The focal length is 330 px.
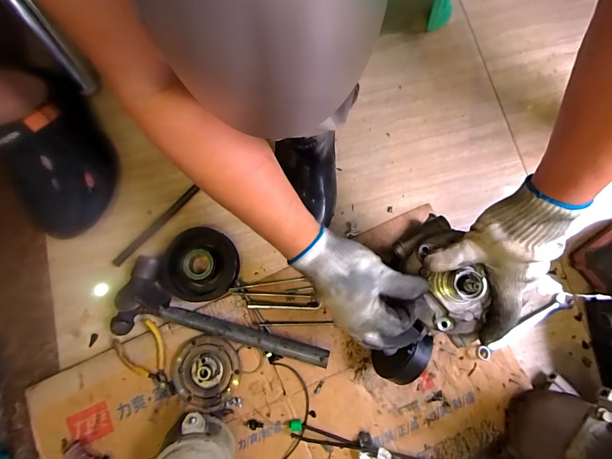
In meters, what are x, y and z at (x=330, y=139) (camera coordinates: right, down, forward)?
(0.037, -0.134, 0.499)

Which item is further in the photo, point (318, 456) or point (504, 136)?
point (504, 136)

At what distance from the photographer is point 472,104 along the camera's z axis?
1.866ft

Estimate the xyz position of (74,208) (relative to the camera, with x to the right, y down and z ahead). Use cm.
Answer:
(-35.3, -3.3, 51.0)

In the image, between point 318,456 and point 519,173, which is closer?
point 318,456

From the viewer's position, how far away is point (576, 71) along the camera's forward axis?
0.828ft

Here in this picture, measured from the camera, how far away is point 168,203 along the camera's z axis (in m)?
0.581

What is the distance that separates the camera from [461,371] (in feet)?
1.606

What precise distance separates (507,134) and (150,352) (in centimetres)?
66.9

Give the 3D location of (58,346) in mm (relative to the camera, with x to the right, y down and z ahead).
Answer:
(-389, 184, 524)

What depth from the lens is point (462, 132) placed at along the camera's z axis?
1.845 feet

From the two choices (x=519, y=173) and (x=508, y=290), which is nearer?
(x=508, y=290)

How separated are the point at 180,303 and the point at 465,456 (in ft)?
1.560

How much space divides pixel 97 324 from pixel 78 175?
236 millimetres

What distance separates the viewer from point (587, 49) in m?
0.241

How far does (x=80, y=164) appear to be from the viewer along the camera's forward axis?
0.529m

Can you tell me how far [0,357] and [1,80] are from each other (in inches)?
16.78

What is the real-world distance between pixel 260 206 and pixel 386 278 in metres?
0.149

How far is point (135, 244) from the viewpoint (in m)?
0.552

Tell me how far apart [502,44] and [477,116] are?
0.140 m

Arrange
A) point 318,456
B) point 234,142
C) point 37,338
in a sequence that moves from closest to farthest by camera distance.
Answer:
point 234,142 → point 318,456 → point 37,338

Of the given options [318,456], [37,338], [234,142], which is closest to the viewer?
[234,142]

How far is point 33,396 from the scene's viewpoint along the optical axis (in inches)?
19.10
